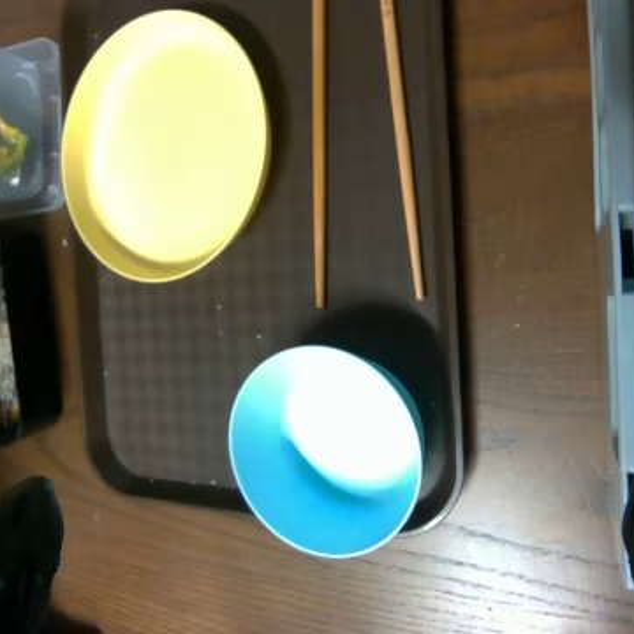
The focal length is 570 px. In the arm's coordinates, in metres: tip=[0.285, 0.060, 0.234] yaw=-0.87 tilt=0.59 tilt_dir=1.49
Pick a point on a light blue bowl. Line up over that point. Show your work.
Light blue bowl: pixel (326, 428)
Where the gripper would land: (523, 369)
Gap right in the image ≈ -0.120 m
Gap up in the image ≈ -0.044 m
Image right, in the arm's axes = (cos(yaw), sin(yaw)) = (cos(-0.87), sin(-0.87)) = (0.645, -0.764)
Image up, in the arm's axes = (-sin(yaw), cos(yaw)) = (0.764, 0.645)
Move = gap right × image right + gap up × image up = -0.120 × (0.645, -0.764) + (-0.044) × (0.764, 0.645) = (-0.111, 0.063) m
New position = tip + move = (0.285, 0.060) + (-0.111, 0.063) = (0.174, 0.123) m
Distance to move = √((-0.111)² + 0.063²) = 0.128 m
Lined up before the move (within 0.02 m)? 0.128 ≥ 0.02, so no
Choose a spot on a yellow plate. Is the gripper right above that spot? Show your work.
Yellow plate: pixel (166, 138)
Where the gripper would land: (523, 369)
Gap right in the image ≈ -0.244 m
Gap up in the image ≈ 0.153 m
Image right, in the arm's axes = (cos(yaw), sin(yaw)) = (cos(-0.87), sin(-0.87)) = (0.645, -0.764)
Image up, in the arm's axes = (-sin(yaw), cos(yaw)) = (0.764, 0.645)
Move = gap right × image right + gap up × image up = -0.244 × (0.645, -0.764) + 0.153 × (0.764, 0.645) = (-0.040, 0.285) m
New position = tip + move = (0.285, 0.060) + (-0.040, 0.285) = (0.245, 0.345) m
Distance to move = √((-0.040)² + 0.285²) = 0.288 m
Lined up (within 0.02 m)? 0.288 ≥ 0.02, so no
